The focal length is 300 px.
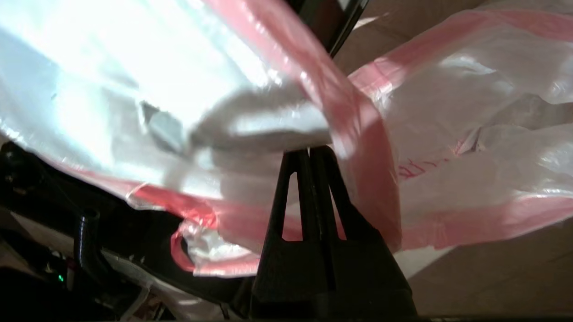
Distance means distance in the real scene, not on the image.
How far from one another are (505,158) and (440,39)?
0.107m

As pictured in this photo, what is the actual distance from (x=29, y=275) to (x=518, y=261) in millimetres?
767

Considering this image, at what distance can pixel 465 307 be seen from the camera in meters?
0.651

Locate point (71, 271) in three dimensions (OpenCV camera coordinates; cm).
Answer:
(-29.0, 14.9, 39.6)

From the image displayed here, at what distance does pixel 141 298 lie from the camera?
0.410 metres

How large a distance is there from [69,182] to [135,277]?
0.481ft

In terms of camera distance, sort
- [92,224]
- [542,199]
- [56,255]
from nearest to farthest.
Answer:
[542,199]
[92,224]
[56,255]

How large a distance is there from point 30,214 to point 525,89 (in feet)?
1.717

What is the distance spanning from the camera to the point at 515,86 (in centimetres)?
24.4

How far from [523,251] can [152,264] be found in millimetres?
561

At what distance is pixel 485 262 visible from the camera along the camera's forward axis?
528mm

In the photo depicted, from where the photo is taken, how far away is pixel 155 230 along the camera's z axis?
1.209ft

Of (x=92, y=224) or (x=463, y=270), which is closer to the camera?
(x=92, y=224)

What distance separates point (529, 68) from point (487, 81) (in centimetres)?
2.8

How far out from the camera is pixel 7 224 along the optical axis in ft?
1.269

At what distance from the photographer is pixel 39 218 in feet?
1.130

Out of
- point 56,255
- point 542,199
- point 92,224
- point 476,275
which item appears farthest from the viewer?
point 476,275

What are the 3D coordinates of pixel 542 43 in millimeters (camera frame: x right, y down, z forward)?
(197, -90, 226)

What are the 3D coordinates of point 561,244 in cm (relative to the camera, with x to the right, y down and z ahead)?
(41.5, 12.7, 44.4)

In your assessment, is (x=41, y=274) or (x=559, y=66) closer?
(x=559, y=66)

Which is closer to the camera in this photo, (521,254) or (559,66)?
(559,66)

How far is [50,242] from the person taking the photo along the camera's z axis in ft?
1.231

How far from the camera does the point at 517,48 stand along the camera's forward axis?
23.3 centimetres
